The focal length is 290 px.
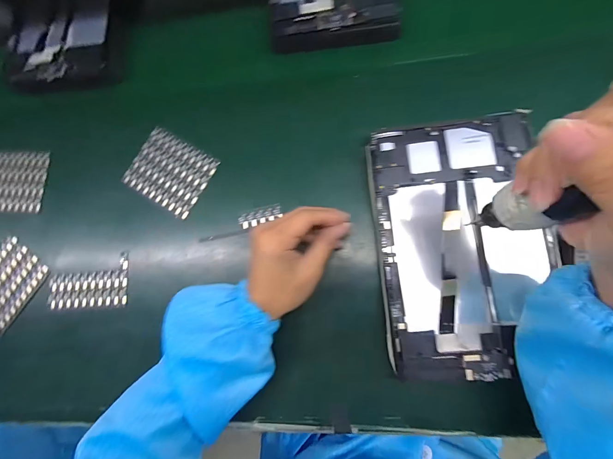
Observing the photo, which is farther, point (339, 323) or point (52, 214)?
point (52, 214)

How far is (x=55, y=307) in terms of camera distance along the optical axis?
13.34 inches

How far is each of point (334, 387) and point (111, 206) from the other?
33.5cm

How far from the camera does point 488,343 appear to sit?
25.6cm

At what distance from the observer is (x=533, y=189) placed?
0.493 feet

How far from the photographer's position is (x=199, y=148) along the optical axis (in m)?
0.345

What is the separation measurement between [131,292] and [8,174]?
0.284 metres

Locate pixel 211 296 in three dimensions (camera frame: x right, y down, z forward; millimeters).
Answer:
(-89, 62, 269)

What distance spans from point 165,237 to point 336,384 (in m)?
0.255

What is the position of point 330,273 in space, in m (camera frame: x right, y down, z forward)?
(0.026, 0.047, 0.310)

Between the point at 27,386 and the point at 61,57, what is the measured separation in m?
0.405

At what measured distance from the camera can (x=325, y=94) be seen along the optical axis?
364 mm

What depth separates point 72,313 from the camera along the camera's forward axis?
1.091 ft

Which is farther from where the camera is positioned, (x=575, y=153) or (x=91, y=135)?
(x=91, y=135)

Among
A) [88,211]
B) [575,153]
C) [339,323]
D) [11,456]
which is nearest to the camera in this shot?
[575,153]

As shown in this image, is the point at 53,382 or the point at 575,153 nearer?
the point at 575,153

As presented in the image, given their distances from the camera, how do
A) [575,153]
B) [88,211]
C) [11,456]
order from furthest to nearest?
1. [11,456]
2. [88,211]
3. [575,153]

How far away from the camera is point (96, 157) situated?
0.359 metres

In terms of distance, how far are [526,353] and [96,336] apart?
0.420 m

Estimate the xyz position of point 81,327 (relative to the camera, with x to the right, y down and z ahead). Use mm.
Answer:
(-258, 113, 331)

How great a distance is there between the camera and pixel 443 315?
269mm

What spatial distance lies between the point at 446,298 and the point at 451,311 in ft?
0.042

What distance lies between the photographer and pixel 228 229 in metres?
0.333
